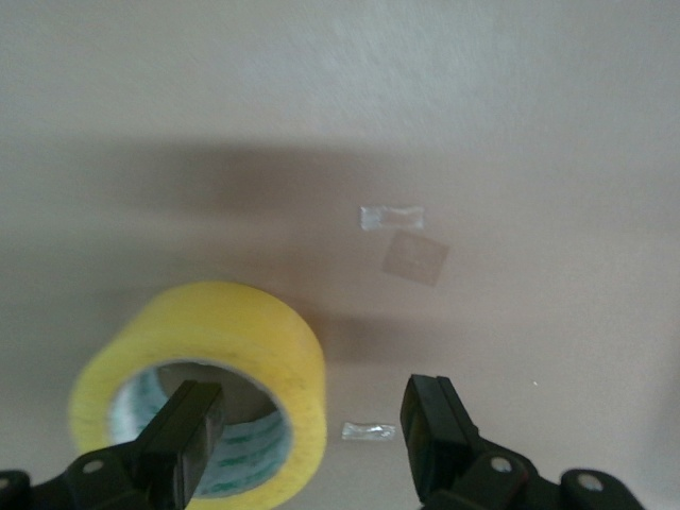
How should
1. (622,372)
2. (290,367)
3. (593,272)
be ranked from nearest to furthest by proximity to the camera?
(290,367)
(593,272)
(622,372)

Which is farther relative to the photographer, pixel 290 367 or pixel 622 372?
pixel 622 372

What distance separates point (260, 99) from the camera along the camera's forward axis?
0.182m

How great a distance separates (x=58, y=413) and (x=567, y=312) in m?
0.289

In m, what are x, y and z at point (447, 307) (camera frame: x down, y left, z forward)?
(0.027, -0.056, 0.218)

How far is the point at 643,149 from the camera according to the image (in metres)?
0.196

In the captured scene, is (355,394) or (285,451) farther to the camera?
(355,394)

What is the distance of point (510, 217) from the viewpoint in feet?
0.669

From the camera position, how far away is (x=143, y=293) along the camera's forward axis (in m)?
0.209

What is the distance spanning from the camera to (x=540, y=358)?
0.758 feet

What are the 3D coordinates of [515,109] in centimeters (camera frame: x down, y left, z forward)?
(-6.7, -8.0, 18.8)

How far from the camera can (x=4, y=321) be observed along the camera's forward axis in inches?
8.32

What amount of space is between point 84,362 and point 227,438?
0.288 feet

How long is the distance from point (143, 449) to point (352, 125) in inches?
5.81

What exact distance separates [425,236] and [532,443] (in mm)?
153

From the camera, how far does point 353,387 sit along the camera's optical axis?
23.2 cm

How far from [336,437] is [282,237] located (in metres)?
0.126

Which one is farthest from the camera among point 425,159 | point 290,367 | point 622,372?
point 622,372

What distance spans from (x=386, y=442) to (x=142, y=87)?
8.95 inches

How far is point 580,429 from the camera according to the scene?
0.815 feet

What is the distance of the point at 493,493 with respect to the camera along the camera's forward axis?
8.7 cm

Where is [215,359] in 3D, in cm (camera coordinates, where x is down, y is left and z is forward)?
(4.1, 5.1, 16.3)
